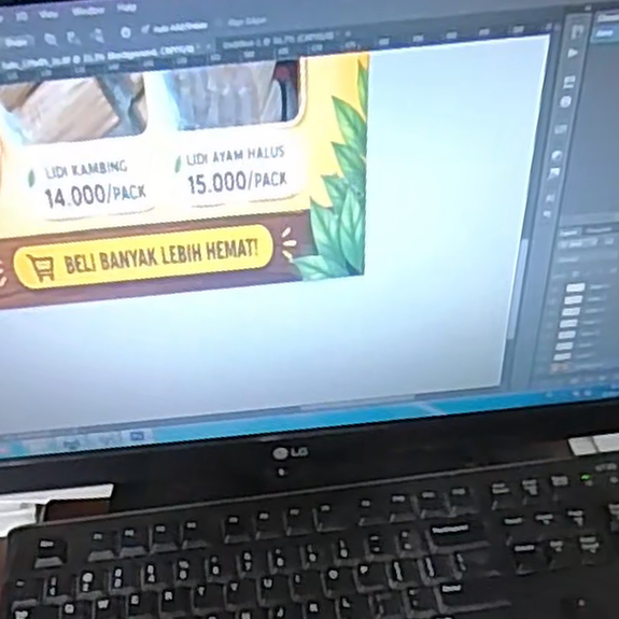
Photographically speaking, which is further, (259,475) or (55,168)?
(259,475)

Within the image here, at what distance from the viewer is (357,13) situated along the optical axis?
0.35m

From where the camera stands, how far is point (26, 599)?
44.4cm

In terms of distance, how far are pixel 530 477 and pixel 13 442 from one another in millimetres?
319

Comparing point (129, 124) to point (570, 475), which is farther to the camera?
point (570, 475)

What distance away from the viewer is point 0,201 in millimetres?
368

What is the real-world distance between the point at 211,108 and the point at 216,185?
35 millimetres

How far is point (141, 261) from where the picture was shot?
0.39m

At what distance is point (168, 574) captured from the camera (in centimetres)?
45.9

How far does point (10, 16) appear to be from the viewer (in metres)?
0.33

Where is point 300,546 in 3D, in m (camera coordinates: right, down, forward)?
(-0.006, 0.143, 0.474)

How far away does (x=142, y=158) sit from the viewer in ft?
1.21

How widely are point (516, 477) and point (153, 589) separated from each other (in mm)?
239

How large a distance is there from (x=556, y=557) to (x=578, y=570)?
14 millimetres

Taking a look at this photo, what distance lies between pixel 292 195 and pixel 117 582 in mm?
247

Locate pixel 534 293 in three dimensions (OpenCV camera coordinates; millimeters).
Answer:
(116, -7, 432)

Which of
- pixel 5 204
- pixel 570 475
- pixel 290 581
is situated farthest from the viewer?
pixel 570 475

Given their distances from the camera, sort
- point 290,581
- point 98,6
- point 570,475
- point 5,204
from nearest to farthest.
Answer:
point 98,6
point 5,204
point 290,581
point 570,475

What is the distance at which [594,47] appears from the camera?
370mm

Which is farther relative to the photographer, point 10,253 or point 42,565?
point 42,565

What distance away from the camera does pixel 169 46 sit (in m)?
0.34

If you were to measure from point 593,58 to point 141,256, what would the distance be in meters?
0.22

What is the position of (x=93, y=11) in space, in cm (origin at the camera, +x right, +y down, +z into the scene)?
(-8.8, -11.9, 33.3)
